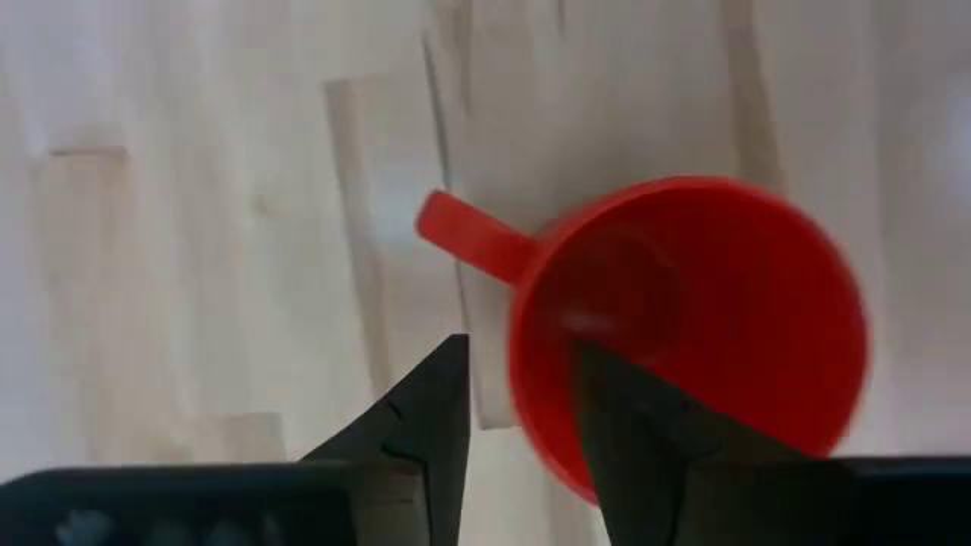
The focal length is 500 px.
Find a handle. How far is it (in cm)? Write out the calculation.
Location: (457, 226)
Edges: (463, 260), (487, 216)
Span in the image = sqrt((487 - 463)^2 + (260 - 216)^2) = 50 px
Physical span ≈ 1.3 cm
Distance = focal length * physical span / span in the image = 500 * 1.3 / 50 = 13.0 cm
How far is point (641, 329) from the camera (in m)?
0.19
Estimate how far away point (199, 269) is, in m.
0.21
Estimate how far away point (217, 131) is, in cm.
20.6
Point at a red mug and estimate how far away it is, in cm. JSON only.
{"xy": [692, 273], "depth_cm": 17.2}
